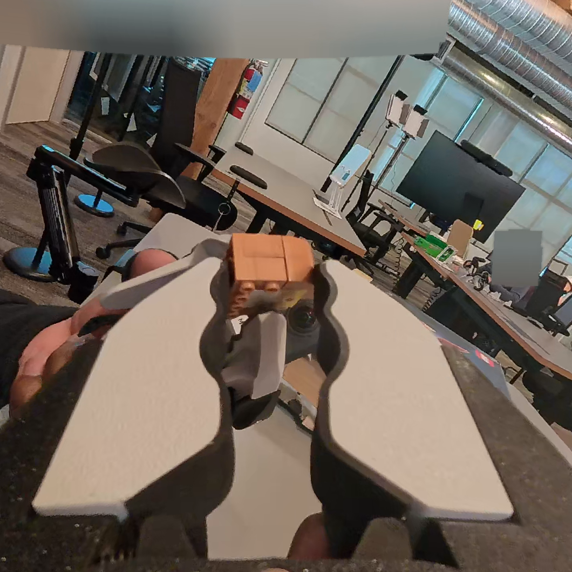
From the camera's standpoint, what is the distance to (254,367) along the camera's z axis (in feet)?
0.55

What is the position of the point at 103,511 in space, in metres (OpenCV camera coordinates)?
(-0.026, 0.032, 0.060)

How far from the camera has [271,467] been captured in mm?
330

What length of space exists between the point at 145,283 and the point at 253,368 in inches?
2.15

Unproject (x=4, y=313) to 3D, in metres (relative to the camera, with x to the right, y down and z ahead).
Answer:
(-0.192, 0.019, 0.289)

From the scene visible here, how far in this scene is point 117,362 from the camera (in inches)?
3.38

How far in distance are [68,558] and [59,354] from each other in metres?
0.17

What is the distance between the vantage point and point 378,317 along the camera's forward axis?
10.2 cm

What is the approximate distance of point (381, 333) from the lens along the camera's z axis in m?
0.10

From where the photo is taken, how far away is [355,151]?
94.09 inches

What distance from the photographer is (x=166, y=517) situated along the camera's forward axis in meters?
0.06

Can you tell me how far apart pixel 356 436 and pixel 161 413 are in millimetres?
34

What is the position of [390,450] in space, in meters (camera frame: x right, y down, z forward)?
(0.017, 0.027, 0.071)

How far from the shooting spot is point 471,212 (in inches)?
141.47

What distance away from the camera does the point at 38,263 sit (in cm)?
183.6

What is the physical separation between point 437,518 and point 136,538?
0.04 meters
